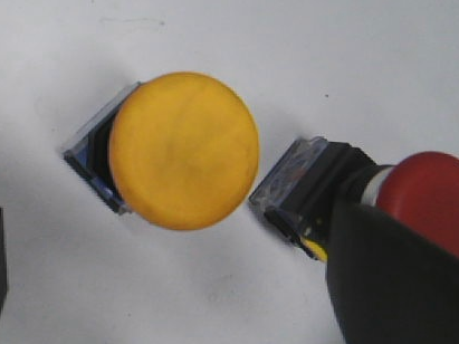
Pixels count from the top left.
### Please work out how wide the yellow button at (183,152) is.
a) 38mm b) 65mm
a

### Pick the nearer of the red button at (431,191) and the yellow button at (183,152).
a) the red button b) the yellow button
b

